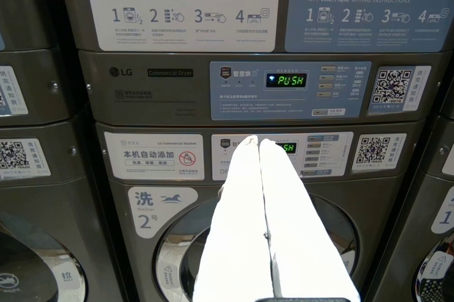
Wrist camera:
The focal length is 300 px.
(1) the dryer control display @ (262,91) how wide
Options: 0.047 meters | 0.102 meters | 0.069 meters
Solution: 0.102 meters
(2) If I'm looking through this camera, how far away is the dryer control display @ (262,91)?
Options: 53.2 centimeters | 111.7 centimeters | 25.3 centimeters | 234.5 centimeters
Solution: 53.2 centimeters
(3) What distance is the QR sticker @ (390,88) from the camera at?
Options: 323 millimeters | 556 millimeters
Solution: 556 millimeters
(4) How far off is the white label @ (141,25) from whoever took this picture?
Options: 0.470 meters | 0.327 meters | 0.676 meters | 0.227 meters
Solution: 0.470 meters
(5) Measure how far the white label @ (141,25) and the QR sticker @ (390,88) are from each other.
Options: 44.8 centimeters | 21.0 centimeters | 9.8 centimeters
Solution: 44.8 centimeters
